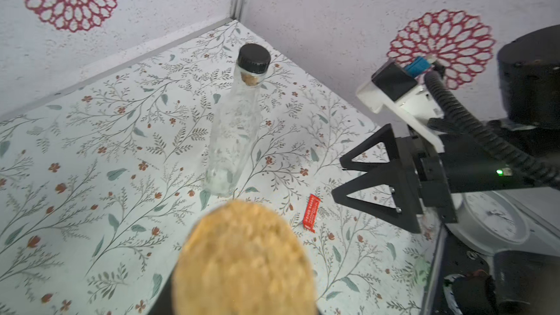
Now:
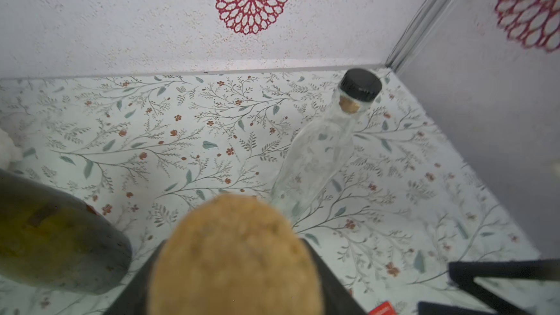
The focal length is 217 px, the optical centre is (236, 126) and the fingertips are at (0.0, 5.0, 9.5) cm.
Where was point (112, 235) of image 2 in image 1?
out of view
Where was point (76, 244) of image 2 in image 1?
out of view
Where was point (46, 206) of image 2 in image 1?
out of view
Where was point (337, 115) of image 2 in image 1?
[244, 90]
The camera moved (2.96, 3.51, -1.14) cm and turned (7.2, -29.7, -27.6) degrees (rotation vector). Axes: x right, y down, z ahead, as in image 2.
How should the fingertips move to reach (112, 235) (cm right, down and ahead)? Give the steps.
In image 1: out of view, so can't triangulate
Depth by eye ≈ 27.0 cm
Right of the camera ≈ -15.4 cm
Down from the camera ≈ 12.7 cm
From the fingertips = (right, down, depth) − fingertips = (-15.4, 12.7, 27.0) − (0.0, 5.0, 9.5) = (-15.4, 7.7, 17.5) cm
If I closed now, would that point be between the fingertips? no
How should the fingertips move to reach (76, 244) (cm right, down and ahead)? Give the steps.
In image 1: out of view, so can't triangulate
Depth by eye ≈ 20.6 cm
Right of the camera ≈ -15.2 cm
Down from the camera ≈ 10.5 cm
From the fingertips = (right, down, depth) − fingertips = (-15.2, 10.5, 20.6) − (0.0, 5.0, 9.5) = (-15.2, 5.5, 11.1) cm
If I closed now, would that point be between the fingertips? no
